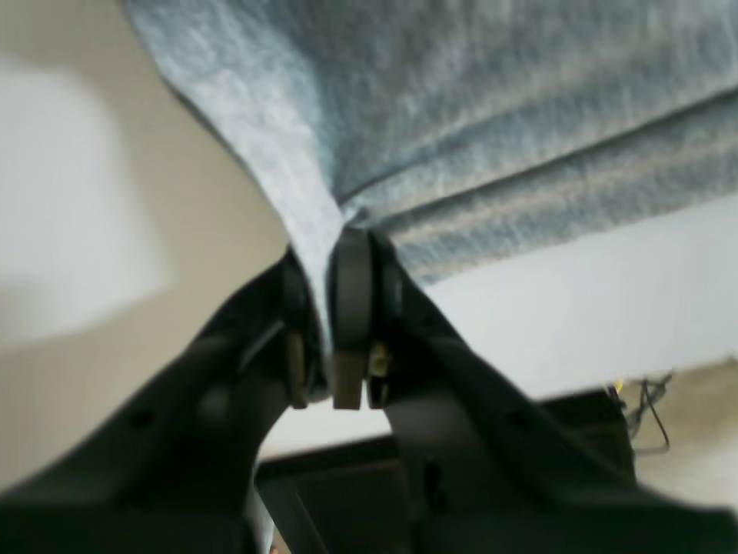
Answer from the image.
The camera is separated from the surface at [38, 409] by 16.4 centimeters.
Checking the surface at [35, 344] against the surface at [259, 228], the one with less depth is the surface at [259, 228].
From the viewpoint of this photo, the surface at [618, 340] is 13.9 centimeters away.
